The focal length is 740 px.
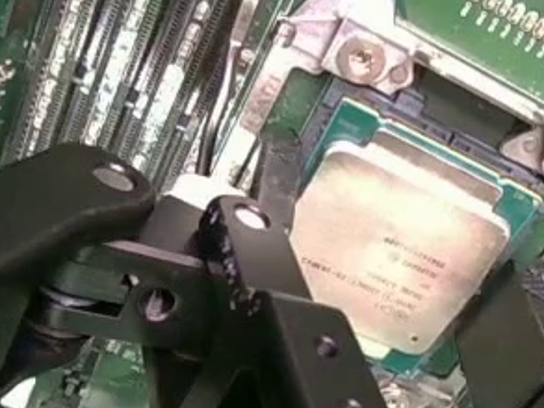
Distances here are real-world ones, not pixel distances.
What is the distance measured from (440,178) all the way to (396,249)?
0.017m

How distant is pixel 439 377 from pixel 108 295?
3.78 inches

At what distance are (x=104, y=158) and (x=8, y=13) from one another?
29 mm

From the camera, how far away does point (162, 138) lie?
0.487ft

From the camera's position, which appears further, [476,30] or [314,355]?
[476,30]

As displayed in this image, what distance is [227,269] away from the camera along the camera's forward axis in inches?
4.05

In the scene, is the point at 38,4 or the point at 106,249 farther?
the point at 38,4

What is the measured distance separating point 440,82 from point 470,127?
0.036ft

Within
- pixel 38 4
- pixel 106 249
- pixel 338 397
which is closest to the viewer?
pixel 338 397

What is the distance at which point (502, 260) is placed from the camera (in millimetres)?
150

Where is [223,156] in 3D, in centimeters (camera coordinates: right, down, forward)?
(-0.9, -0.9, 14.9)

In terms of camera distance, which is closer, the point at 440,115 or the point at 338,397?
the point at 338,397

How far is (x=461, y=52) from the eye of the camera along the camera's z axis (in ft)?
0.446

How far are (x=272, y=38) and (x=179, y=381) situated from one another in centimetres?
6.3

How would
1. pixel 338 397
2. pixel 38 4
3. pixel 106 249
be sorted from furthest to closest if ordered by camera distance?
1. pixel 38 4
2. pixel 106 249
3. pixel 338 397

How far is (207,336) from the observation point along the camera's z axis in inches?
4.28

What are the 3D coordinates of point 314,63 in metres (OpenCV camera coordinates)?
(0.008, -0.026, 0.139)

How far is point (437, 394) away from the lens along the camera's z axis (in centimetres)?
17.1

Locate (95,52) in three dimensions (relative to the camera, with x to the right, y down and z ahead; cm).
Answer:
(-3.2, -2.7, 14.2)

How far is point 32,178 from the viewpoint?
0.100m

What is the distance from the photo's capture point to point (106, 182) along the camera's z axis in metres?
0.105

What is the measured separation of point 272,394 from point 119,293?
3.2 centimetres

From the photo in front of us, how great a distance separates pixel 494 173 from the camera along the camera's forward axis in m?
0.143
